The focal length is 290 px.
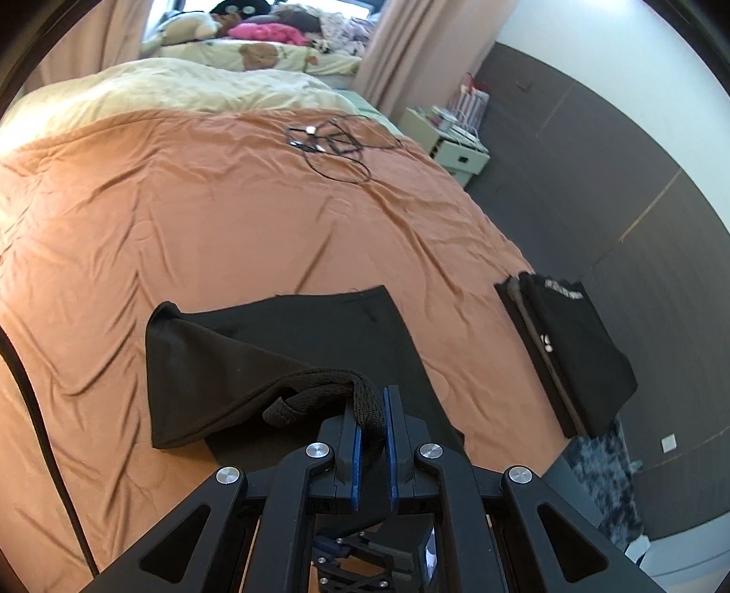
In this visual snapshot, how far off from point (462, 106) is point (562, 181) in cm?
70.8

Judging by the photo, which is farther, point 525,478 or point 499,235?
point 499,235

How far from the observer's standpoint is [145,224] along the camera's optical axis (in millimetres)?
405

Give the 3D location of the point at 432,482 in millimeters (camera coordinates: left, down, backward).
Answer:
(-18, 50, -65)

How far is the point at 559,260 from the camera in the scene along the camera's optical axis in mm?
1299

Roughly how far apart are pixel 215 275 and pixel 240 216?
14.9cm

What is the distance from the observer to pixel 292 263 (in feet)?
1.495

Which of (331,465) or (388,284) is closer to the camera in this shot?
(331,465)

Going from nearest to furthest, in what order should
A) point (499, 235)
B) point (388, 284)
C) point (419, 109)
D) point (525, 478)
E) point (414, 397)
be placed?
point (525, 478) → point (414, 397) → point (388, 284) → point (499, 235) → point (419, 109)

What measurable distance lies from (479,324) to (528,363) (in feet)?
0.444

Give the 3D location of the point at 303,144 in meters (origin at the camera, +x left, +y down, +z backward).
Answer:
(0.165, -0.413, -0.696)

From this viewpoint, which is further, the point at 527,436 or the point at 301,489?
the point at 527,436

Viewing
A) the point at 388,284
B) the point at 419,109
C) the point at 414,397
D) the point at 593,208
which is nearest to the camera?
the point at 414,397

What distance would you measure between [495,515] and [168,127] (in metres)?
0.922

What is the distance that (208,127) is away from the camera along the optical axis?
61.7cm

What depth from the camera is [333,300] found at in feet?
1.403

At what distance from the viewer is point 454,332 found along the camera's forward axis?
0.474 meters

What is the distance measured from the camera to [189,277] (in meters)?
0.378

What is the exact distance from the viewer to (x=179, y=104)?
588 millimetres

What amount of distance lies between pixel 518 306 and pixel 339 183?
48.1 cm

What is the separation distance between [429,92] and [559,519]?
1827 mm

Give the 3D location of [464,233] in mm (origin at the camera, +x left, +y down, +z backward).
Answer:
(-245, -158, -678)

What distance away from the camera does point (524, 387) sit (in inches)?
17.94
